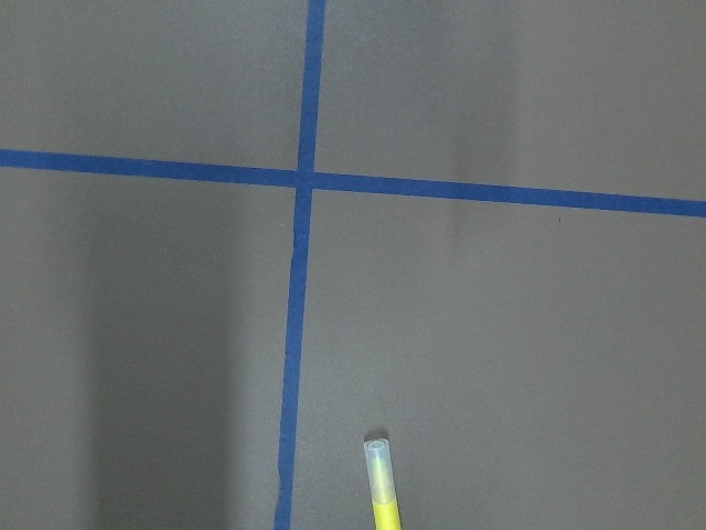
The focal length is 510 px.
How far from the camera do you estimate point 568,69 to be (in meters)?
0.314

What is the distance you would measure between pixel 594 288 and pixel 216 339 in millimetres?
240

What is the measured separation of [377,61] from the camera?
306 mm

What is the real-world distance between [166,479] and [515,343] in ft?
0.773

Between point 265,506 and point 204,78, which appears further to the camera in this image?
point 265,506

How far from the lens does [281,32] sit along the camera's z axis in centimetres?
30.2

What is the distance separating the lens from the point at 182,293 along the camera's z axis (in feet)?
1.015

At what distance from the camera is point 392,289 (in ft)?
1.040

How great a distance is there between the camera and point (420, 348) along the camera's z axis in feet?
1.053

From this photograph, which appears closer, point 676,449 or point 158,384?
point 158,384

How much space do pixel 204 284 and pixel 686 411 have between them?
32.3 cm

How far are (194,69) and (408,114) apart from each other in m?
0.130

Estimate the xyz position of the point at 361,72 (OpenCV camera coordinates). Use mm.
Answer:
(5, -115, 306)

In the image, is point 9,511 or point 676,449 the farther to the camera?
point 676,449

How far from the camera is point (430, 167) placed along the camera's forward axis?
0.313 meters

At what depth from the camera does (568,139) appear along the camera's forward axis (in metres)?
0.317

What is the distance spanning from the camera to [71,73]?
296 millimetres

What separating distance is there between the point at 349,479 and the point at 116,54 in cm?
29.5

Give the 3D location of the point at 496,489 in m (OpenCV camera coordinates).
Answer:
(0.093, 0.147, 0.331)

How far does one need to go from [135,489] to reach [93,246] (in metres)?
0.153

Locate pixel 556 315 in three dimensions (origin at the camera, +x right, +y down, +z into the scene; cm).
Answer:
(13.0, 3.3, 32.5)
